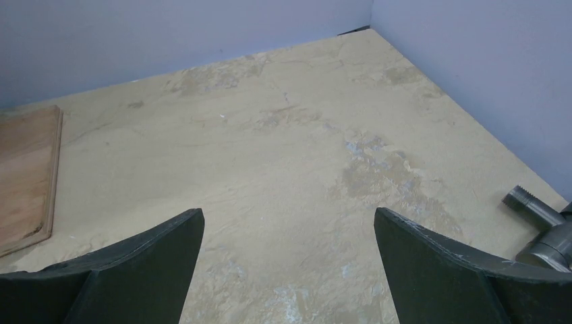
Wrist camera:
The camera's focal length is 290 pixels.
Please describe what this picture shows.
Two dark gripper fingers extend over a stained beige surface bordered by bluish-grey walls, with a brown, flat wooden item at the left edge and a dark grey cylindrical object at the right edge.
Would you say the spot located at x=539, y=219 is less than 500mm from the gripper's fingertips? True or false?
true
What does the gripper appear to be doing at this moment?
Held open, gripping nothing visible
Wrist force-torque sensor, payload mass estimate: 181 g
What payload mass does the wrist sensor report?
The wrist sensor reports a payload mass of 181 g.
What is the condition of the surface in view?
It is a flat, pale beige surface that is worn and marked with stains and scuffs.
